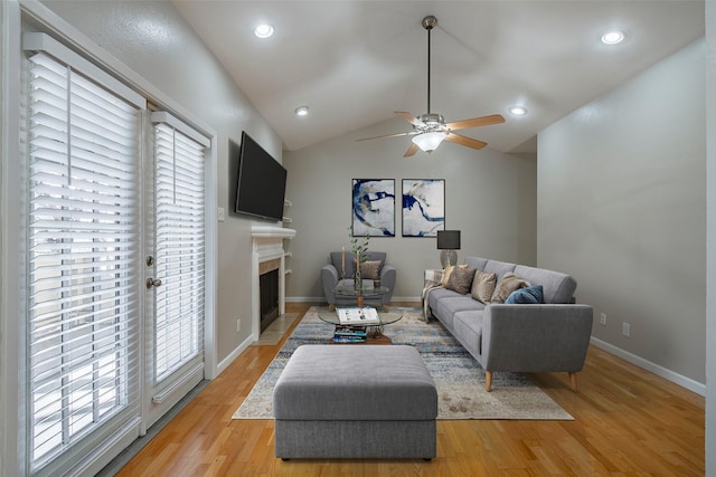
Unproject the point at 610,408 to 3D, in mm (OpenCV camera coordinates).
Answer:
(1659, 1118, 2428)

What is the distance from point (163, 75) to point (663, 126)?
373 centimetres

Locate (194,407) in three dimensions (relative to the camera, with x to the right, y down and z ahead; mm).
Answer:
(-1074, 1107, 2420)

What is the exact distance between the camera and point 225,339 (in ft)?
10.3

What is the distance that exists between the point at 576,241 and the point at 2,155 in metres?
4.71

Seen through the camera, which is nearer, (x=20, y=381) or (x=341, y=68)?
(x=20, y=381)

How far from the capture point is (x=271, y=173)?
14.2 feet

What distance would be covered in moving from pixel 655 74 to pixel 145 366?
4.35 meters

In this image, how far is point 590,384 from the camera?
282cm

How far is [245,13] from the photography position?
2.58 meters

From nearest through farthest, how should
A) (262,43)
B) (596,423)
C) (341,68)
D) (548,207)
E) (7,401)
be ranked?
(7,401), (596,423), (262,43), (341,68), (548,207)

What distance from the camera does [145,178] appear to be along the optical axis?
2.07 metres

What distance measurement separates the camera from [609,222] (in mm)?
3645

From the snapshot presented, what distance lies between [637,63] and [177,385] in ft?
14.4

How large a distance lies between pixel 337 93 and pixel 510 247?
398 centimetres

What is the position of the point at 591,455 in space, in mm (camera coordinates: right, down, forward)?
(1203, 1120, 1904)

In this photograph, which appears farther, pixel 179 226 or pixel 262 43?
pixel 262 43

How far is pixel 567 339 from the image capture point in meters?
2.56

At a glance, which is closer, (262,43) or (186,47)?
(186,47)

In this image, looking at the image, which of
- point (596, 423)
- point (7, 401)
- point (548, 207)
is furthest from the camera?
point (548, 207)

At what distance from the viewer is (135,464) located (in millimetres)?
1809

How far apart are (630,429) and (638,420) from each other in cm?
16

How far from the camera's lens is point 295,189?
246 inches
